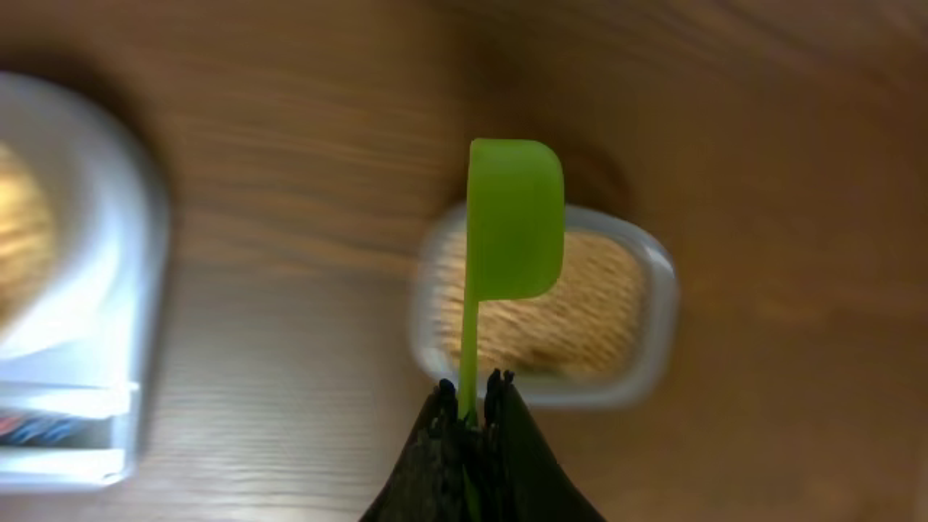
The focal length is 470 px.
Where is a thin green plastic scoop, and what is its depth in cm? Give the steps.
Position in the image: (514, 174)
Edges: (466, 280), (553, 283)
Span in the image = sqrt((553 - 466)^2 + (283 - 280)^2) = 87 px
Actual span ≈ 2.1 cm
Depth = focal length * actual span / span in the image = 470 * 2.1 / 87 = 11.3 cm
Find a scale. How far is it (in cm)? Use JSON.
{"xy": [76, 342], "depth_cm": 25.8}
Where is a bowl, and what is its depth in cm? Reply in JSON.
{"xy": [624, 389], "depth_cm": 30.2}
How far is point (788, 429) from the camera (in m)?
0.447
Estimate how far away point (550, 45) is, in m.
0.348
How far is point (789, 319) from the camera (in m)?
0.436
